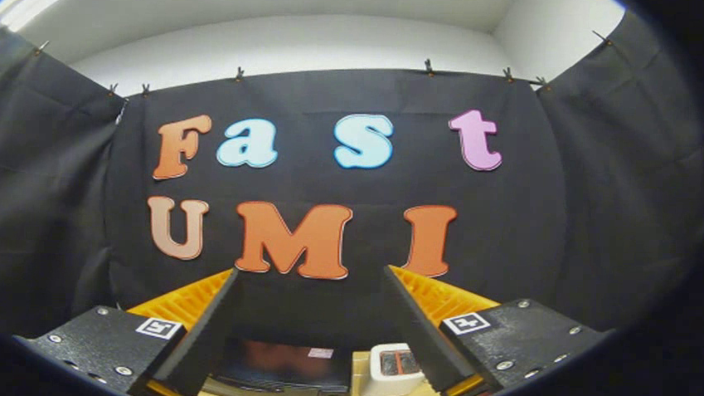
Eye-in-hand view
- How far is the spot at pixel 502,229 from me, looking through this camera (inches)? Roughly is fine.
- 38 in
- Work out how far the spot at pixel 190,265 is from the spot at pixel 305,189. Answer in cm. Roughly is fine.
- 62 cm
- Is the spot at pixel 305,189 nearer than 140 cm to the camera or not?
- Yes
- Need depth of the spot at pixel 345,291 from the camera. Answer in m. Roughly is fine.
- 0.93 m
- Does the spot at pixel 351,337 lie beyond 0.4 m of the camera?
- Yes
